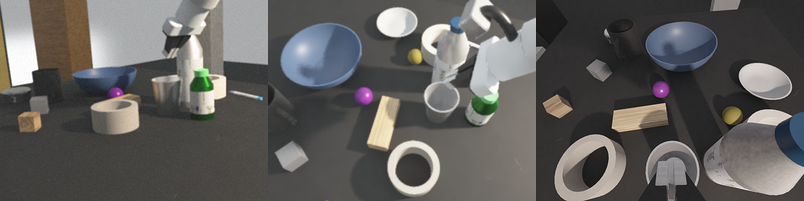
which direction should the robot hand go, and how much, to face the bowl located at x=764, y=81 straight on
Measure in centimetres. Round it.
Right by 25 centimeters, up by 9 centimeters.

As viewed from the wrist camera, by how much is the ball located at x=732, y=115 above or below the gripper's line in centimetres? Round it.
Up by 2 centimeters.

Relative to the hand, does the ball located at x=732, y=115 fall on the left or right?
Right.

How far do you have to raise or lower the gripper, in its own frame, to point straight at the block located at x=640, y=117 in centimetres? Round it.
Up by 1 centimeter.

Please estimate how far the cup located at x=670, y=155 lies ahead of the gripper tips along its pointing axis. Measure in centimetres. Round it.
~11 centimeters.

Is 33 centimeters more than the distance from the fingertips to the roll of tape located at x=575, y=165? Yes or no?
Yes.

